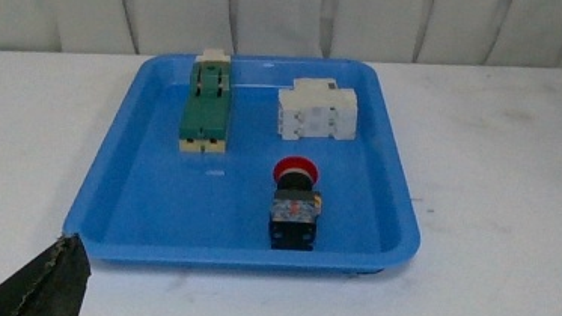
For alignment with the blue tray at pixel [152, 205], the direction of travel is left.
The distance from the camera to the blue tray at pixel [152, 205] comes out to 51.5 cm.
